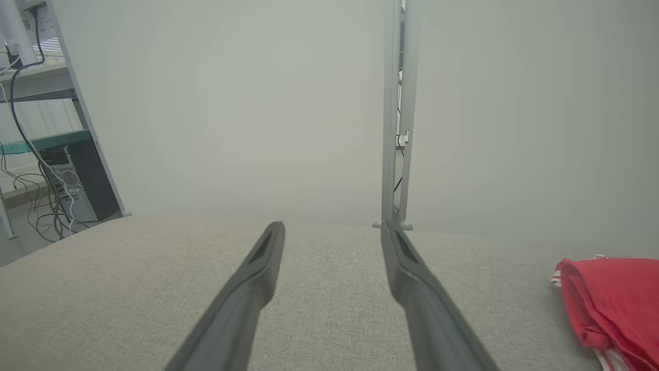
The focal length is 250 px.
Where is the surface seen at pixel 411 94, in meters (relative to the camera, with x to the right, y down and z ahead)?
(0.194, -0.267, 0.604)

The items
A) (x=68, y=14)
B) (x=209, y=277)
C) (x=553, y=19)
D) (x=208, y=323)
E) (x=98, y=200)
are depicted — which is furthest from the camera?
(x=98, y=200)

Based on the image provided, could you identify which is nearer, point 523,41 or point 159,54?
point 523,41

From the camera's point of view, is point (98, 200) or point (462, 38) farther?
point (98, 200)

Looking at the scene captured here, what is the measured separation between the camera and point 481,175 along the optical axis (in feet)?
2.062

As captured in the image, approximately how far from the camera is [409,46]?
1.865ft

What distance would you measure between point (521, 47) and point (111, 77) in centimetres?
102.3

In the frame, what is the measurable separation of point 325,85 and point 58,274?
0.621 m

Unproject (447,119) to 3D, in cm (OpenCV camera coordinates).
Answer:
(27.7, -20.6, 60.2)

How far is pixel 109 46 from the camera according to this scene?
65.2 centimetres

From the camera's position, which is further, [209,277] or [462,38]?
[462,38]

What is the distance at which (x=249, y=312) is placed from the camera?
0.071 meters

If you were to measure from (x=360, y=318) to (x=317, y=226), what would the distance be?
0.773 ft

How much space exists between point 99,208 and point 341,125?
1317 millimetres

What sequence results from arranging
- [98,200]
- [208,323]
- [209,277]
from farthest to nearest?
[98,200]
[209,277]
[208,323]

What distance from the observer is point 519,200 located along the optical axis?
2.051 feet

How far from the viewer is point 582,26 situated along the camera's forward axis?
0.467m

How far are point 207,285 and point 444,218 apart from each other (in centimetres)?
60.6

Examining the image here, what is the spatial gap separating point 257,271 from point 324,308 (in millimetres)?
211

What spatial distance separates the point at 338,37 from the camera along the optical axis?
0.584 m

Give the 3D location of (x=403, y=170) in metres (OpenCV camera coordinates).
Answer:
(0.196, -0.096, 0.679)

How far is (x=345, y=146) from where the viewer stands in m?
0.681

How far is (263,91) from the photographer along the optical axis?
2.155ft
